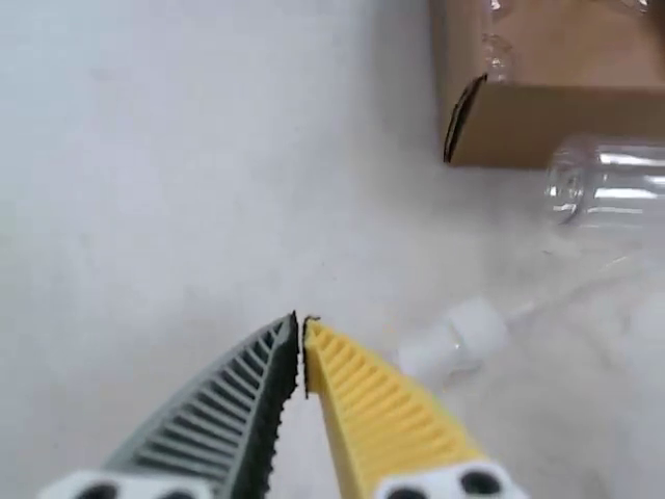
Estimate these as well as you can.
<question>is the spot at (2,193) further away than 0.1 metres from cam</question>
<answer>yes</answer>
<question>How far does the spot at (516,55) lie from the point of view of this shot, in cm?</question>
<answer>approximately 26.1 centimetres</answer>
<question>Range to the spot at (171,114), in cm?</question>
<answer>approximately 24.1 centimetres</answer>
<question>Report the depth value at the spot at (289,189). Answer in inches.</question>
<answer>approximately 8.6 inches</answer>
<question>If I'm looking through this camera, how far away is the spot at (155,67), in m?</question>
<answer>approximately 0.258 metres</answer>
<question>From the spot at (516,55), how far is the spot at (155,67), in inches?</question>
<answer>approximately 7.8 inches</answer>
